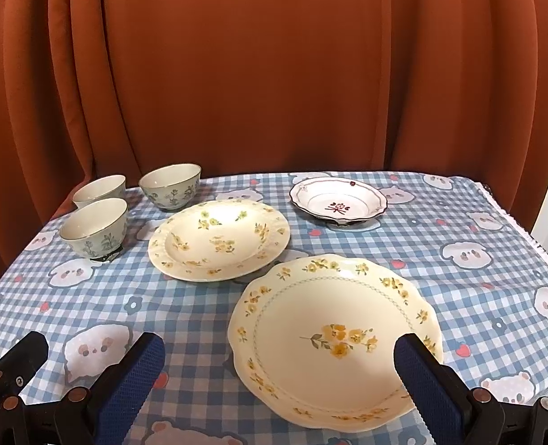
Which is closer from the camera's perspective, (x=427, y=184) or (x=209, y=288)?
(x=209, y=288)

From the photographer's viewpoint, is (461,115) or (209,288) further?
(461,115)

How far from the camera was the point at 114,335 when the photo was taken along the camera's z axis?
0.27 m

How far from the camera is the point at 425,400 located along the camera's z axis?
69mm

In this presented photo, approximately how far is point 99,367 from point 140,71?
22.42 inches

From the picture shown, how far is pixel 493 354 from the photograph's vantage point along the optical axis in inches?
8.85

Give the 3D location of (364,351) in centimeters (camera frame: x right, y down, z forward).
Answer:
(9.4, 13.1, 24.9)

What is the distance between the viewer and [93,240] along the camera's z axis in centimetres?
34.0

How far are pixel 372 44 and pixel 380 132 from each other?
0.21 m

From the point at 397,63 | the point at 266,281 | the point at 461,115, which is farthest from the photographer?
the point at 461,115

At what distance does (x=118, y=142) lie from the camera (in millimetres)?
570

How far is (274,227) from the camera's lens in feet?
1.33

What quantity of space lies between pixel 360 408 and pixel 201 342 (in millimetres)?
178

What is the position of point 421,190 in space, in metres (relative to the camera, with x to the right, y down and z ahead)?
(0.360, -0.088, 0.608)

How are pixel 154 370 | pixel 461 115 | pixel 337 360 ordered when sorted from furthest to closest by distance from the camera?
pixel 461 115 > pixel 337 360 > pixel 154 370

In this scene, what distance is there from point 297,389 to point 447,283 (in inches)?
10.40

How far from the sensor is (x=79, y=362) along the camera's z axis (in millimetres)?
233

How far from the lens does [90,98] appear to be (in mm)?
483

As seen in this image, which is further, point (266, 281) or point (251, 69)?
point (251, 69)

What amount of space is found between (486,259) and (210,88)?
643 millimetres

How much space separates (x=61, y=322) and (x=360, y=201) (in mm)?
557

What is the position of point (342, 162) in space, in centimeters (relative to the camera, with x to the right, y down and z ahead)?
(16.8, -15.2, 65.9)

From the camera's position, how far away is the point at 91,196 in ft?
1.71
